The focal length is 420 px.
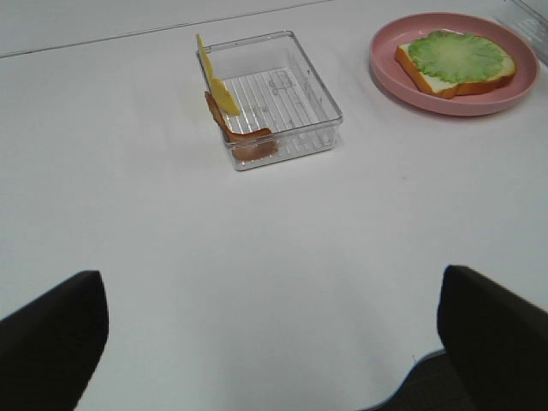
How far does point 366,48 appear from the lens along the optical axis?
2.036ft

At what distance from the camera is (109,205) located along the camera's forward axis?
0.449m

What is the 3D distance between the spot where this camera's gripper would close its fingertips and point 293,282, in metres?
0.267

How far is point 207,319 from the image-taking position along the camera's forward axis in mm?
362

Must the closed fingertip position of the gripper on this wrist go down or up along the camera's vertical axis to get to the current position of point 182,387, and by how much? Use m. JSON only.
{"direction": "down", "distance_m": 0.123}

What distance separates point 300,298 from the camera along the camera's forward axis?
37.2cm

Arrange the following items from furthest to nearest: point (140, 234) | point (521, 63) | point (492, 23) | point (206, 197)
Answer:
point (492, 23)
point (521, 63)
point (206, 197)
point (140, 234)

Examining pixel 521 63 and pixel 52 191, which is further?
pixel 521 63

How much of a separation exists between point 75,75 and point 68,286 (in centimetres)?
57.7

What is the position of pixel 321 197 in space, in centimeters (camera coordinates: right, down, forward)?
(5.2, 1.1, 44.5)

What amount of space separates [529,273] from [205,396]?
0.296 meters

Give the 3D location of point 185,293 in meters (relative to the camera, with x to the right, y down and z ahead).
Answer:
(-0.078, 0.095, 0.379)

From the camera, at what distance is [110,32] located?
2.200 ft

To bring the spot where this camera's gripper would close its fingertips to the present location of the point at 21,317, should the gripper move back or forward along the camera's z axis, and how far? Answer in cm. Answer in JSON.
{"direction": "back", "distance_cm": 3.0}

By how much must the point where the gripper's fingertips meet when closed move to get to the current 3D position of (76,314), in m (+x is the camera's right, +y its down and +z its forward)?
(-0.047, -0.001, -0.018)

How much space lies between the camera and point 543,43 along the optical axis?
1.963 ft

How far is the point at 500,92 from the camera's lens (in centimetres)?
53.4

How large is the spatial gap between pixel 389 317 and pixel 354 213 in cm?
11.0

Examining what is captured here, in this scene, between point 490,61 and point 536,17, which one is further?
point 536,17

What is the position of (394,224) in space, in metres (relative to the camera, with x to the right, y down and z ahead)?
(0.120, 0.038, 0.418)

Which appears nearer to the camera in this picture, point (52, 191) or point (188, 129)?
point (52, 191)

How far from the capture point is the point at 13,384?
7.9cm

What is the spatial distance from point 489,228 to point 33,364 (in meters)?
0.415

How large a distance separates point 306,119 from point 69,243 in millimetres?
300

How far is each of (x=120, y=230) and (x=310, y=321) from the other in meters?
0.209

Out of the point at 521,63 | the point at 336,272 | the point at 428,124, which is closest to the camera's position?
the point at 336,272

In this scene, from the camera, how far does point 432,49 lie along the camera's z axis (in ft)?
1.846
